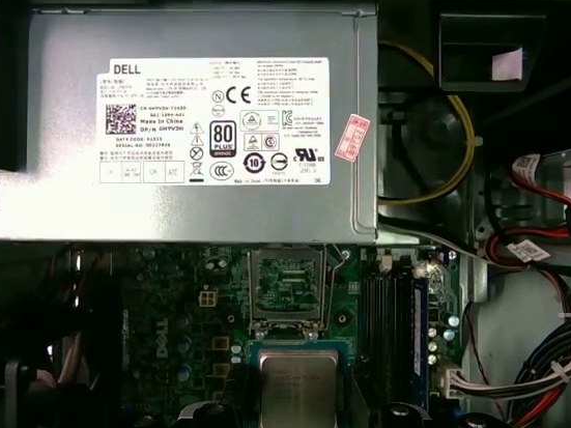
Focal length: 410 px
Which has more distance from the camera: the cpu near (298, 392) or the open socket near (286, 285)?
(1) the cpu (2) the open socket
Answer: (2)
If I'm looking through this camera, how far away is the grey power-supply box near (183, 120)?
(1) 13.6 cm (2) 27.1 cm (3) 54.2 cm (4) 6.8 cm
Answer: (1)
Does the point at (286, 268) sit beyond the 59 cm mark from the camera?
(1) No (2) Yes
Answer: (1)
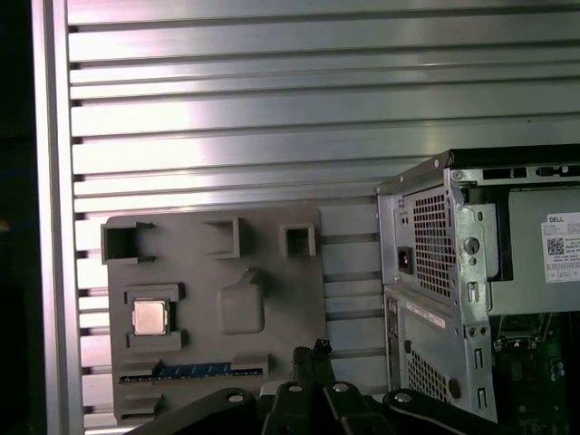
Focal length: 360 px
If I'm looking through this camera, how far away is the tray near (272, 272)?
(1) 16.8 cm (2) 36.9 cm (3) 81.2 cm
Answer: (2)
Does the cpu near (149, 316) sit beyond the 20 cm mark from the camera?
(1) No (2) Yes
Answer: (2)
